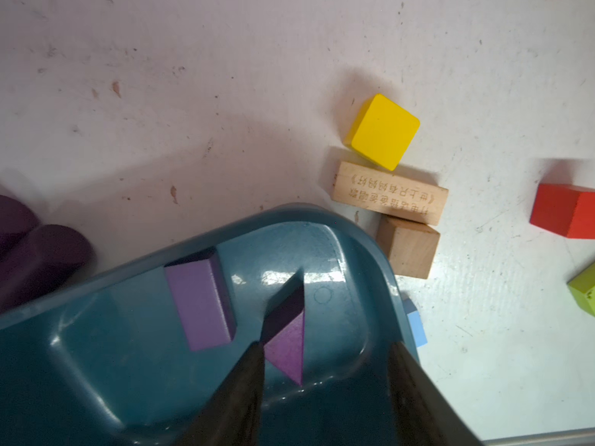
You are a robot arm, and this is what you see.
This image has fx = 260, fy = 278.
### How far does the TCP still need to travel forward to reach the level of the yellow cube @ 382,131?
That'd be 81 mm.

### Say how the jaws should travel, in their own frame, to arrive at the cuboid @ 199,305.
In the end effector's own frame, reaching the cuboid @ 199,305 takes a move of 83 mm to the left, 40 mm down and 63 mm forward.

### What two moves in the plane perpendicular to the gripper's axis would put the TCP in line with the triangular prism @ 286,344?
To line the gripper up with the triangular prism @ 286,344 in its own frame, it should move 25 mm to the left and 60 mm down.

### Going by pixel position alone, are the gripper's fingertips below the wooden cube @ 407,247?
Yes.

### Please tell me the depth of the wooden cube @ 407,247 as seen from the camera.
The camera is 158 mm from the wooden cube @ 407,247.

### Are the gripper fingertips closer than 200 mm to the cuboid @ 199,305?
Yes

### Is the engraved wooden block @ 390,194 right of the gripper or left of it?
right

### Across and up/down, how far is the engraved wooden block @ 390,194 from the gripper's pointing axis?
The in-plane displacement from the gripper axis to the engraved wooden block @ 390,194 amounts to 42 mm to the right and 23 mm up.

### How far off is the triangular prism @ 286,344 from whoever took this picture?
Roughly 168 mm.

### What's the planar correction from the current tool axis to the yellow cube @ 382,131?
The in-plane displacement from the gripper axis to the yellow cube @ 382,131 amounts to 31 mm to the right and 62 mm up.

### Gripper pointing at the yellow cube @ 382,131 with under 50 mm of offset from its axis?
No

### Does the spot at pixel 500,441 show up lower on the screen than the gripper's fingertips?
Yes.

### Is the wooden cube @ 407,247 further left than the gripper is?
No

